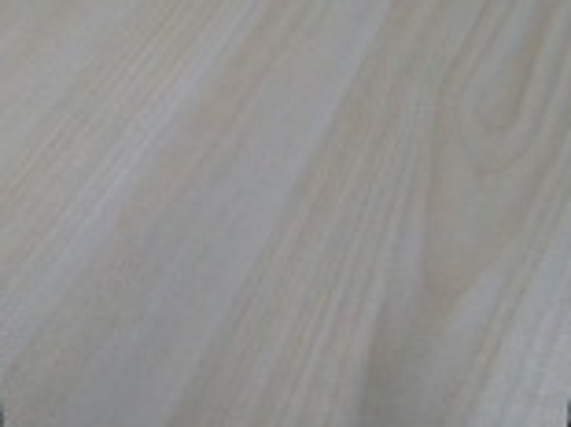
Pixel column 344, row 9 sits 21.4 cm from the camera.
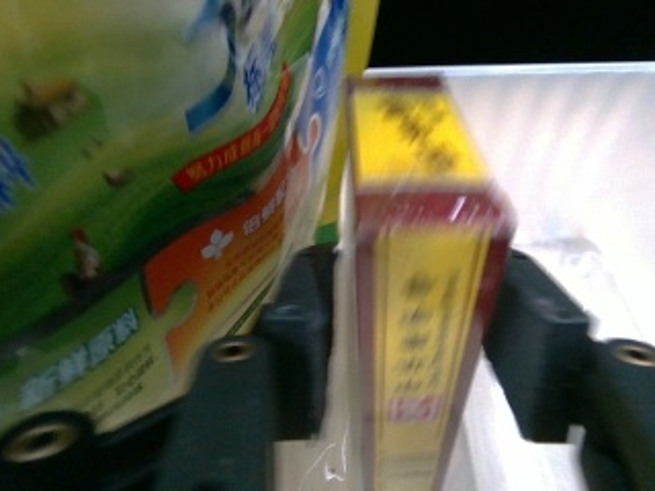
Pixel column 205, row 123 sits 6.5 cm from the camera.
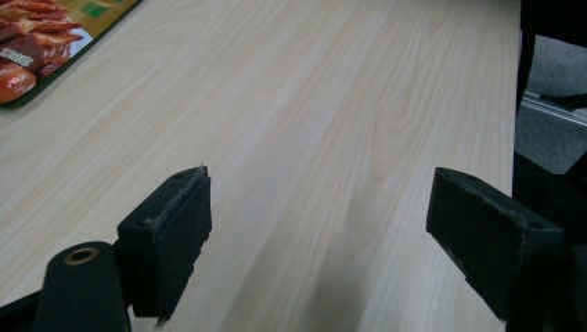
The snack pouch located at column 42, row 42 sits 19.5 cm from the camera.
